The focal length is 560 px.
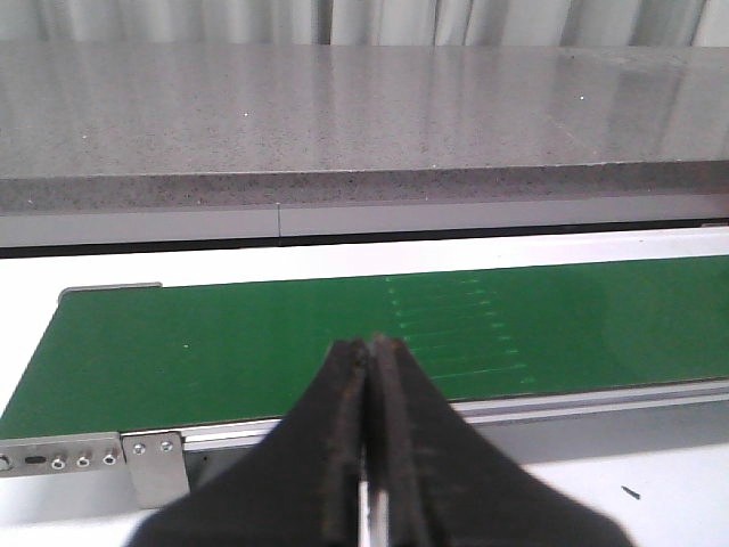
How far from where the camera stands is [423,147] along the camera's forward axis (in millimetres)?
676

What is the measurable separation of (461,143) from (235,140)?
0.277 m

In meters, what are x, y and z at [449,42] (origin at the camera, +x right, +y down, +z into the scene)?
(0.172, -0.421, 1.152)

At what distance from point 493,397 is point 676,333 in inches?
6.55

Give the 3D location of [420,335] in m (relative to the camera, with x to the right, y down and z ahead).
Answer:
(0.042, 0.066, 0.422)

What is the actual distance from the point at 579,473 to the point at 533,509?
39.1 centimetres

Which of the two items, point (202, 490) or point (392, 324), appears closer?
point (202, 490)

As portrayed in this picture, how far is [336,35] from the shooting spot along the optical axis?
1120 millimetres

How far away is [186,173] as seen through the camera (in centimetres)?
58.9

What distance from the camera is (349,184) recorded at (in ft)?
2.038

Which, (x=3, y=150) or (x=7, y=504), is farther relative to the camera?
(x=3, y=150)

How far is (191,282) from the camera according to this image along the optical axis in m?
0.587

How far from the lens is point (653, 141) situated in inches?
28.37

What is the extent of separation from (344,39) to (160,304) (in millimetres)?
834

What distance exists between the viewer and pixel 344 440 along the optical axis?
0.078 m

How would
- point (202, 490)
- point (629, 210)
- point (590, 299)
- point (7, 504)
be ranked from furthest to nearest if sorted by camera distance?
point (629, 210), point (590, 299), point (7, 504), point (202, 490)

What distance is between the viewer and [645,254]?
664 millimetres

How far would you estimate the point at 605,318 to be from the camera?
444mm

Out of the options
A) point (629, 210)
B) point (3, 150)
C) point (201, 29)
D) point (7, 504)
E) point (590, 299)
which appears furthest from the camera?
point (201, 29)

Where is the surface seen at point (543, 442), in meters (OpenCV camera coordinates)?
(0.135, 0.148, 0.427)

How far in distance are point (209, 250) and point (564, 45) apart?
0.932 metres

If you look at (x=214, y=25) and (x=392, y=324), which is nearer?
(x=392, y=324)

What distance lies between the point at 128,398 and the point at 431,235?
41.2cm
